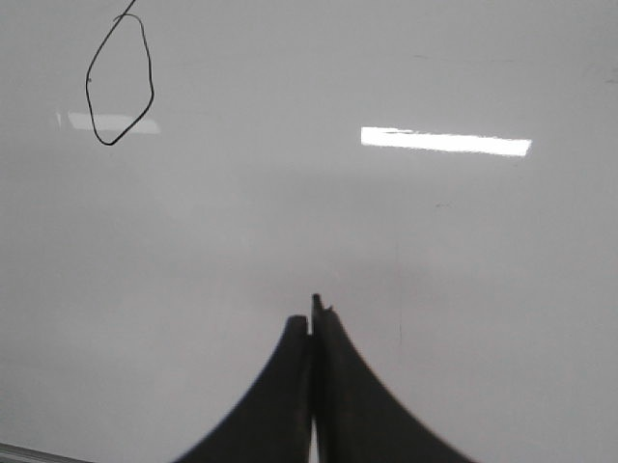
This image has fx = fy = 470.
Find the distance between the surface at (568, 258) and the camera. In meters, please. It's 0.316 m away.
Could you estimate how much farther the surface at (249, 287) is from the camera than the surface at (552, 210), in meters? The surface at (249, 287) is farther by 0.049 m.
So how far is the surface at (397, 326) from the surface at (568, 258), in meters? Just about 0.122 m.
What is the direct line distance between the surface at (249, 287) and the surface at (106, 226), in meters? 0.127 m or so.
